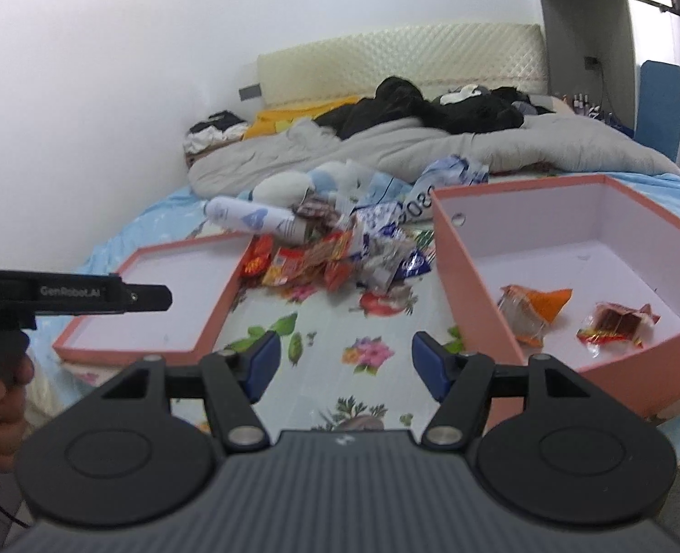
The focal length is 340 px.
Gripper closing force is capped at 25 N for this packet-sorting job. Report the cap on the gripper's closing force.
The gripper's closing force is capped at 25 N.
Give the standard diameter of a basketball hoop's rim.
A standard basketball rim is 18 inches, or about 46 cm, in diameter.
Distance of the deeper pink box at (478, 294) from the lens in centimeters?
25.8
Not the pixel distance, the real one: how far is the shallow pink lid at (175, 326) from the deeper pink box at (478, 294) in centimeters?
43.2
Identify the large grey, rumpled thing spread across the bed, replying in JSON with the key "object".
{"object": "duvet"}
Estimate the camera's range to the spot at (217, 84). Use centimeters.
205.6
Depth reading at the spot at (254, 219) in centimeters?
59.7
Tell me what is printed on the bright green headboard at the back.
The headboard is cream, with no visible print.
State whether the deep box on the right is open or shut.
Open.
